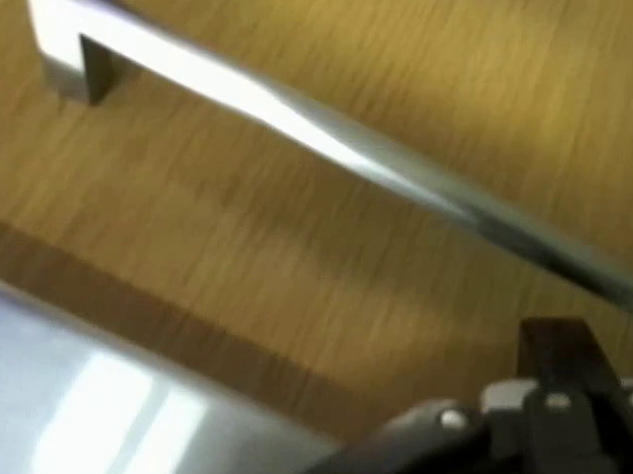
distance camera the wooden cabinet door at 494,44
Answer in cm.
About 22.1 cm from the camera.
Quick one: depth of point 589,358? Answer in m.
Its depth is about 0.140 m.
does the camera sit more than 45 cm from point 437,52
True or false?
False
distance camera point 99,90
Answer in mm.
About 197 mm.
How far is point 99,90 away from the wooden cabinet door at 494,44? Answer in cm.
About 11.1 cm, straight-line.
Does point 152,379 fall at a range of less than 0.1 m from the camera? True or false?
False
